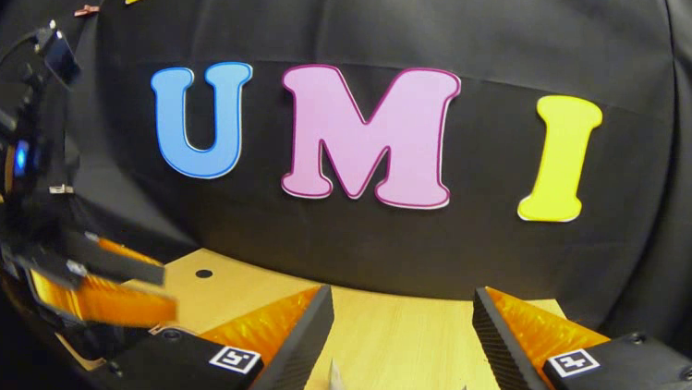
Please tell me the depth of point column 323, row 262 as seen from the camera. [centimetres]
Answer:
73.1 cm
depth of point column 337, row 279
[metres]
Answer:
0.752 m
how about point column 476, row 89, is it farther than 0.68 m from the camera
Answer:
no
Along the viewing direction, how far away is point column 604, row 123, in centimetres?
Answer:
43.7 cm
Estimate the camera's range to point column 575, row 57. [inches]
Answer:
16.2 in
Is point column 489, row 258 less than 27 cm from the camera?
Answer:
no
